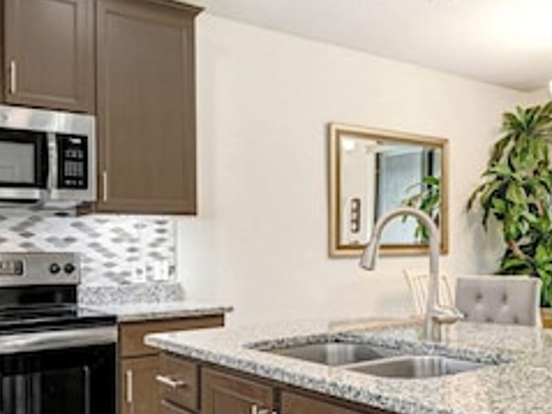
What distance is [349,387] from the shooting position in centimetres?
141

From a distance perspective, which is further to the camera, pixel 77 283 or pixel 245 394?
pixel 77 283

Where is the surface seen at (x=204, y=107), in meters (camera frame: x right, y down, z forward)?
(-0.38, -0.57, 3.97)

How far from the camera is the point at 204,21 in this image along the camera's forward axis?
400 centimetres

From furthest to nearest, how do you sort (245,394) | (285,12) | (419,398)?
(285,12), (245,394), (419,398)

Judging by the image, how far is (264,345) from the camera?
2069mm

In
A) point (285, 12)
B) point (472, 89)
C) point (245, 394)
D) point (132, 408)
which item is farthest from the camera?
point (472, 89)

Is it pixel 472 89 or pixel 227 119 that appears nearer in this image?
pixel 227 119

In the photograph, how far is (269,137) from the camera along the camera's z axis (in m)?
4.18

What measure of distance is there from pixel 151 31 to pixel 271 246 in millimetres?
1426

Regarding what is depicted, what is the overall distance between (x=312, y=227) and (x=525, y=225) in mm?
1836

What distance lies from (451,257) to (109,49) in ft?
9.94

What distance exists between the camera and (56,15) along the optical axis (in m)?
3.25

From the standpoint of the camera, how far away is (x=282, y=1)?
3740 mm

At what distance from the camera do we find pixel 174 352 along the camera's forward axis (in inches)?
87.1

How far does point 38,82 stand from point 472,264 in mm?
3526

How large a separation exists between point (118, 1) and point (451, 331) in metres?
2.30

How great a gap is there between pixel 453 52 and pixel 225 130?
5.73 ft

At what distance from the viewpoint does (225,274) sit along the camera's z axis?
3969 mm

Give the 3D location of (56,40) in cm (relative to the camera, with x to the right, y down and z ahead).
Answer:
(-97, -75, 325)

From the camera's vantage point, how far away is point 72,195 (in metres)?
3.23

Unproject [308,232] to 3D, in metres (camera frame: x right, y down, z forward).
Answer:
(0.23, 0.17, 4.30)

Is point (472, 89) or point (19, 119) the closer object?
point (19, 119)
